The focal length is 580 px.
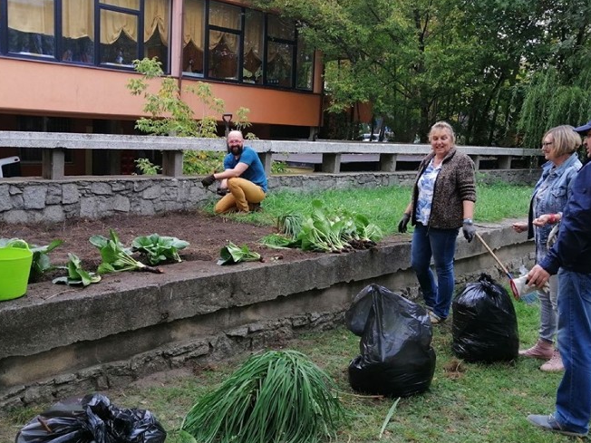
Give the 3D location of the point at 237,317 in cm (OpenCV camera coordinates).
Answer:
(-45, 75, 456)

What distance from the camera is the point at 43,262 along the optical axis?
393 centimetres

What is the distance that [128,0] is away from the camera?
48.7 feet

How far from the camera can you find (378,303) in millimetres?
3917

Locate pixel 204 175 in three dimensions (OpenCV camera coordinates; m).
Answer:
(-1.19, -0.60, 7.61)

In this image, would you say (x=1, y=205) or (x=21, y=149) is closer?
(x=1, y=205)

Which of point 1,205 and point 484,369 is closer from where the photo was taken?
point 484,369

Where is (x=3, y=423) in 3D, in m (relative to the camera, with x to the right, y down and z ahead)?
(-1.63, 1.13, 3.26)

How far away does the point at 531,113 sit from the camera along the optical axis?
13.5m

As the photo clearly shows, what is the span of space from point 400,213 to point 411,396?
388cm

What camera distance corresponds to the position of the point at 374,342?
3817 mm

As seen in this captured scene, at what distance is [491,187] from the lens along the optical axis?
1238 centimetres

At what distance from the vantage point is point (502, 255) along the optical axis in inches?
300

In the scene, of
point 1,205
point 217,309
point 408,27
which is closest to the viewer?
point 217,309

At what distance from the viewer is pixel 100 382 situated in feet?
12.3

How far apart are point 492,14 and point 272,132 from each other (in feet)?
25.4

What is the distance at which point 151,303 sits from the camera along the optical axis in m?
3.92

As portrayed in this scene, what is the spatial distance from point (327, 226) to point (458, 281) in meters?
2.23

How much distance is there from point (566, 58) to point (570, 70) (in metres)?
0.32

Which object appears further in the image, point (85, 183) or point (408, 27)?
point (408, 27)

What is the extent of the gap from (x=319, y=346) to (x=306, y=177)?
4.38 meters

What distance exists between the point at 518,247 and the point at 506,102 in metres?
9.84

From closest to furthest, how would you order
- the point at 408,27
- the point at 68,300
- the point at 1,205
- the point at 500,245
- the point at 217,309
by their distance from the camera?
the point at 68,300
the point at 217,309
the point at 1,205
the point at 500,245
the point at 408,27
